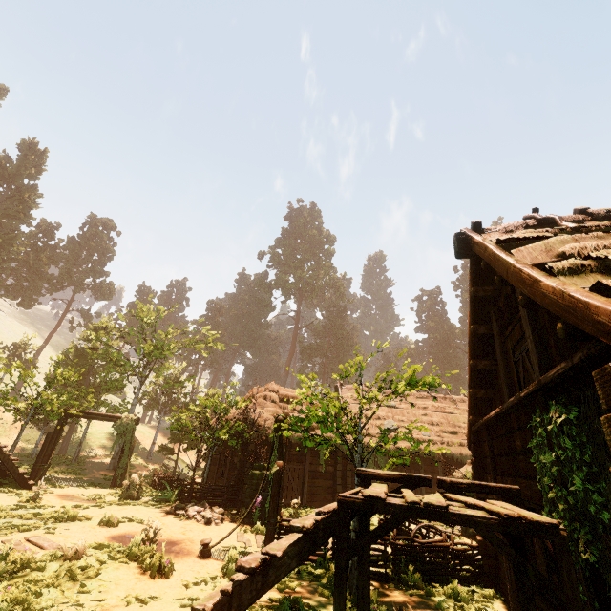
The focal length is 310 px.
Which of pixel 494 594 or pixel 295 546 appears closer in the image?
pixel 295 546

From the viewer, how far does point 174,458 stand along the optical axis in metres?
30.2

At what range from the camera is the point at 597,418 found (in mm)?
2924

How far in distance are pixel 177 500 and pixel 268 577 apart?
13.9 meters

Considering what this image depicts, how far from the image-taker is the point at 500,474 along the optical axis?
22.0ft

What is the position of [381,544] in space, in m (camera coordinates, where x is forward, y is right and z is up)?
(7.65, 1.90, -5.99)

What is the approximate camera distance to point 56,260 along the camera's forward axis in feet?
152

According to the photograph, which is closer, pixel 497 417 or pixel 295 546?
pixel 295 546

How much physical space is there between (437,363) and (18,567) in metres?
60.1

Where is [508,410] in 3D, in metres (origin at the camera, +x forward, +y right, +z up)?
(5.57, 3.70, -1.92)

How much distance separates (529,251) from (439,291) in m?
66.5

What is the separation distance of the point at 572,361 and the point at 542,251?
2.36 metres

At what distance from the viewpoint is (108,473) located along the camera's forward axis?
837 inches

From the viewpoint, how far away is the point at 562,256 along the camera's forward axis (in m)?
4.43

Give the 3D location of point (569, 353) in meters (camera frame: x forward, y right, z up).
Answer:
(4.18, 3.61, -0.66)

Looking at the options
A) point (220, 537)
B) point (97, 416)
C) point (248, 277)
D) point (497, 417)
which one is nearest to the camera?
point (497, 417)

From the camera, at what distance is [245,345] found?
63156mm

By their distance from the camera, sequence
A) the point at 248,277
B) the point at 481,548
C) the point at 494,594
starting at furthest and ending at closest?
the point at 248,277
the point at 481,548
the point at 494,594

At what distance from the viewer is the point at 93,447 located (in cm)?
3272

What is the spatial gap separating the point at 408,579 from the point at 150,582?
223 inches

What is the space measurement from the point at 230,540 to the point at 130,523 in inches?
136

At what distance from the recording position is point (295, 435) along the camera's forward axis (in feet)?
54.7
